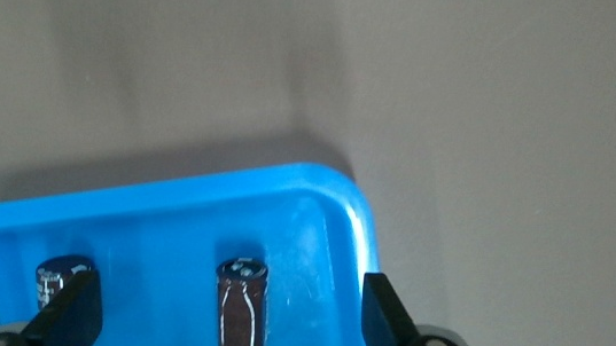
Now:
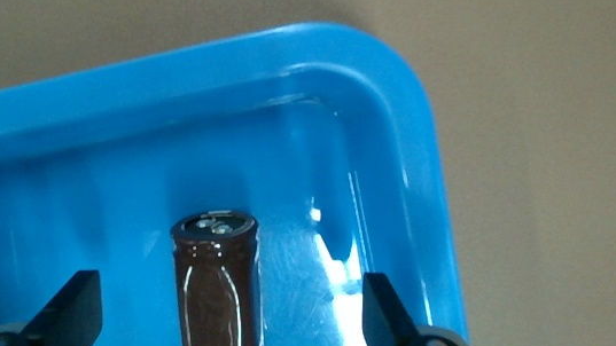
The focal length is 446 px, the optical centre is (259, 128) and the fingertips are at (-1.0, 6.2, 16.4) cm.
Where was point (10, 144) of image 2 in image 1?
[117, 214]
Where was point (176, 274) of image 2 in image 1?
[217, 296]
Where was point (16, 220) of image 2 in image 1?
[119, 253]
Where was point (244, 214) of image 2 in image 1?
[260, 262]
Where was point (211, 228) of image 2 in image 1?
[240, 271]
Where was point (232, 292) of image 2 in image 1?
[250, 311]
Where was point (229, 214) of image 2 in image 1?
[251, 262]
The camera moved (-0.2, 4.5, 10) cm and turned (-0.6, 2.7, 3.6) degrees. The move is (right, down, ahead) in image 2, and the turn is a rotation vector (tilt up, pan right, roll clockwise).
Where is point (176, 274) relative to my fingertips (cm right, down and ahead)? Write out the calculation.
Same point in image 1: (217, 296)
Lens distortion: small
Corrected for the turn = (217, 296) rotated by (0.6, -2.7, -3.6) degrees = (206, 294)
Shift in x = 206 - 176 = 30 px
Pixels from centre = 206 - 259 = -53 px
Depth = (focal length × move right - pixels from centre × move ahead) / shift = (446 × (-0.2) - (-53) × 10) / 30 = (-89.2 - (-530)) / 30 = 440.8 / 30 = 14.7 cm
Right of the camera = (x - centre x) × depth / focal length = (176 - 259) × 14.7 / 446 = -2.7 cm
Down from the camera = (y - centre y) × depth / focal length = (274 - 128) × 14.7 / 446 = 4.8 cm
From the fingertips = (right, down, depth) - fingertips = (-2.7, 4.8, 14.7) - (-1.0, 6.2, 16.4) = (-1.7, -1.4, -1.7) cm
Between the fingers? maybe
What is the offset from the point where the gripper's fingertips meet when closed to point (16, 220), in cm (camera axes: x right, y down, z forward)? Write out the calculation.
Same point in image 1: (119, 253)
Lens distortion: small
Corrected for the turn = (119, 253) rotated by (0.6, -2.7, -3.6) degrees = (104, 259)
Shift in x = 104 - 16 = 88 px
Pixels from centre = 104 - 259 = -155 px
Depth = (focal length × move right - pixels from centre × move ahead) / shift = (446 × (-0.2) - (-155) × 10) / 88 = (-89.2 - (-1550)) / 88 = 1460.8 / 88 = 16.6 cm
Right of the camera = (x - centre x) × depth / focal length = (16 - 259) × 16.6 / 446 = -9.0 cm
Down from the camera = (y - centre y) × depth / focal length = (220 - 128) × 16.6 / 446 = 3.4 cm
From the fingertips = (right, down, depth) - fingertips = (-9.0, 3.4, 16.6) - (-1.0, 6.2, 16.4) = (-8.0, -2.8, 0.2) cm
Between the fingers? no
